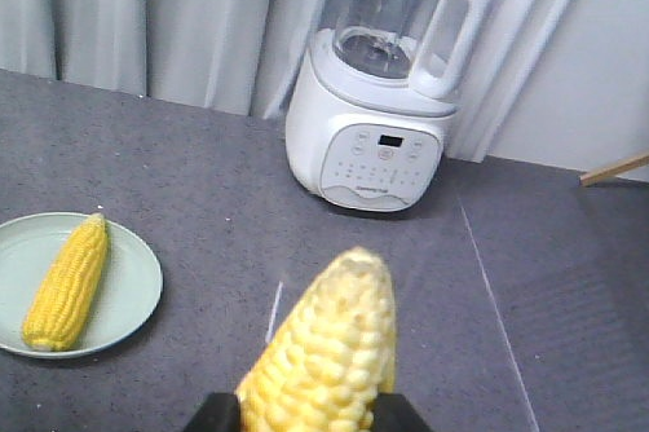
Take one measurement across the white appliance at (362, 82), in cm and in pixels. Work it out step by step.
Real size: about 20.0 cm
Edges: (303, 65), (455, 110)
Size in pixels = sqrt((455 - 303)^2 + (110 - 65)^2) = 159 px
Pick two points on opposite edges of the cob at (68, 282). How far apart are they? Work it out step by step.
Real size: about 4.7 cm
Edges: (47, 273), (94, 293)
Size in pixels = sqrt((94 - 47)^2 + (293 - 273)^2) = 51 px
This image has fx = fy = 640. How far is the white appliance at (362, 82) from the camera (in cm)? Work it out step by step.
Depth = focal length * real size / size in pixels = 640 * 20.0 / 159 = 80.5 cm
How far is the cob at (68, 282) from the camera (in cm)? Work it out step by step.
Depth = focal length * real size / size in pixels = 640 * 4.7 / 51 = 59.0 cm
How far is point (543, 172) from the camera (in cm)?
104.7
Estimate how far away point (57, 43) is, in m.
0.901
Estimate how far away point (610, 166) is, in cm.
102.6
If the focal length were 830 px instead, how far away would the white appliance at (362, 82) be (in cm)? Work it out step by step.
Depth = focal length * real size / size in pixels = 830 * 20.0 / 159 = 104.4 cm
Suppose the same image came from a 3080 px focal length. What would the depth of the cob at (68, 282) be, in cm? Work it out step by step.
Depth = focal length * real size / size in pixels = 3080 * 4.7 / 51 = 283.8 cm
